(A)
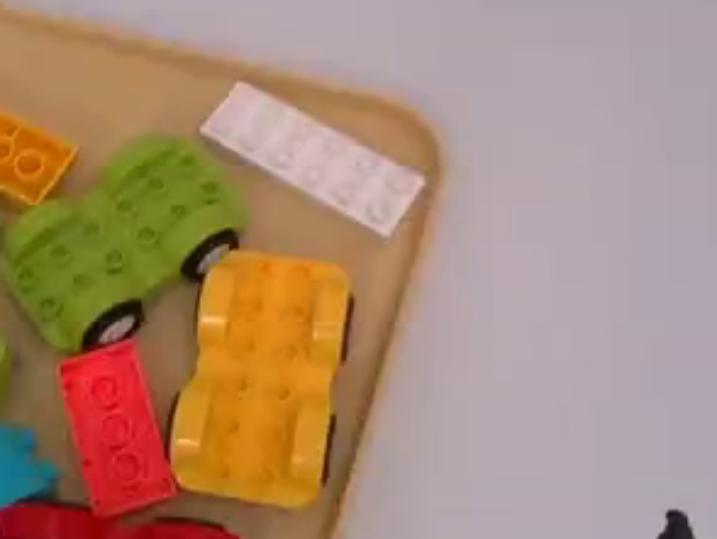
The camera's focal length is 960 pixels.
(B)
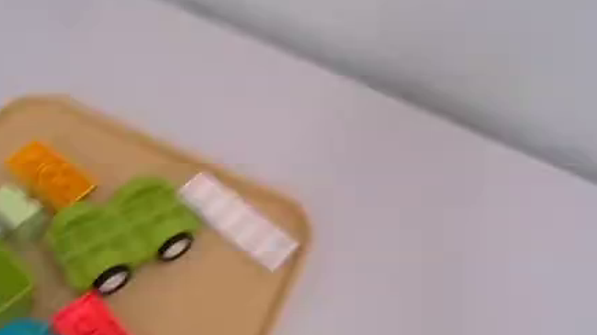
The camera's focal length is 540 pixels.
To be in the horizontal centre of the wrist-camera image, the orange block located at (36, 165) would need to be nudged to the right.
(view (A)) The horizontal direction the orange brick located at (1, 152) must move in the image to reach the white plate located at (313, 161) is right.
